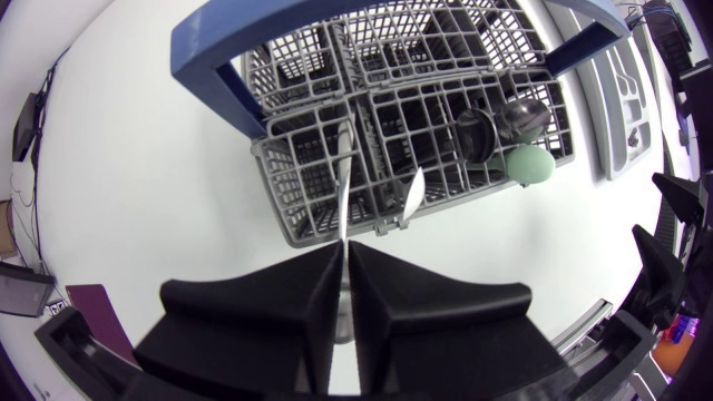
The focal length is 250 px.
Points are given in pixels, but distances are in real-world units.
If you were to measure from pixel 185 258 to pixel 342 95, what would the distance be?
0.273m

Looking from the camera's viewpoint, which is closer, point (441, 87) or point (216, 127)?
point (441, 87)

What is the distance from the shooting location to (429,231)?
0.255m

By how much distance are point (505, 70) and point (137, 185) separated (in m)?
0.413

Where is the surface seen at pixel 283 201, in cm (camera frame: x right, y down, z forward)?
(-3.5, 1.1, 13.9)

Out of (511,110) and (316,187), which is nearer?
(511,110)

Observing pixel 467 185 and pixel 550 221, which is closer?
pixel 467 185

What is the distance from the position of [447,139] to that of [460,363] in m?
0.131

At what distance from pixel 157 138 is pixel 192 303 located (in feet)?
1.032

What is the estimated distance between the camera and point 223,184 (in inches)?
10.03

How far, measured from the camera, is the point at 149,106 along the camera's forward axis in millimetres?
253

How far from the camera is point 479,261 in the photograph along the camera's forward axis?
25.6cm

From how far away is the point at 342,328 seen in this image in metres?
0.101

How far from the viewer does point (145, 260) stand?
0.257 meters

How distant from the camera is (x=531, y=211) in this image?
254mm

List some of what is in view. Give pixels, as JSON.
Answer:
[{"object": "slim steel utensil", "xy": [344, 177]}]

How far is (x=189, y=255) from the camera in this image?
0.256 meters

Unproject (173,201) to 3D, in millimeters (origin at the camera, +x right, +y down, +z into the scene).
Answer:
(-210, 23, 255)
